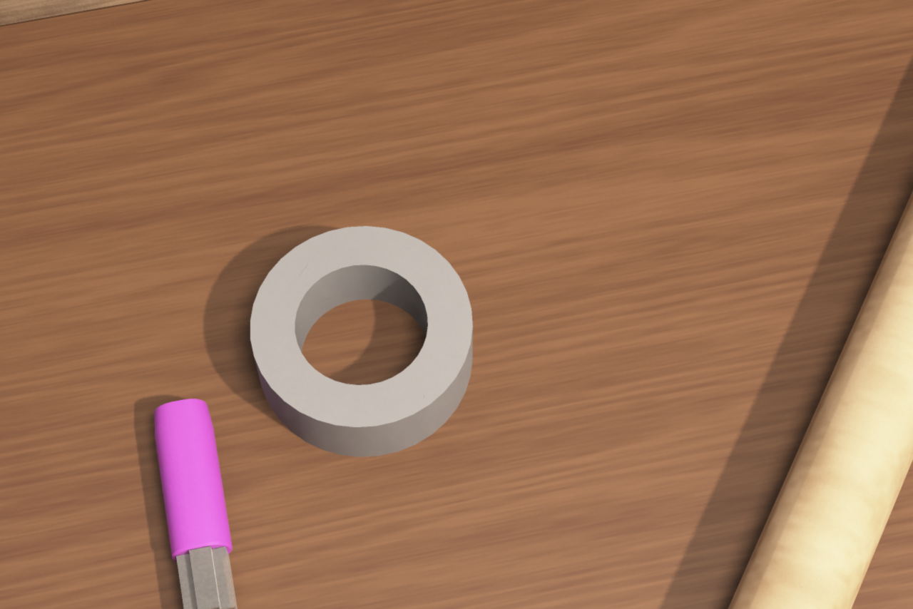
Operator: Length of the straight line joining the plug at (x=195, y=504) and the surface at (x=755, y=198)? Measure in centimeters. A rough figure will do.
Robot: Just about 16 cm.
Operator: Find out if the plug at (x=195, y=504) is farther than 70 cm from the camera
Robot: no
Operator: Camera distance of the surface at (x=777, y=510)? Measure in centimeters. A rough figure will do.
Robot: Maybe 43 cm.
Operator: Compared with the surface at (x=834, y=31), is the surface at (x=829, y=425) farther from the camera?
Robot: no
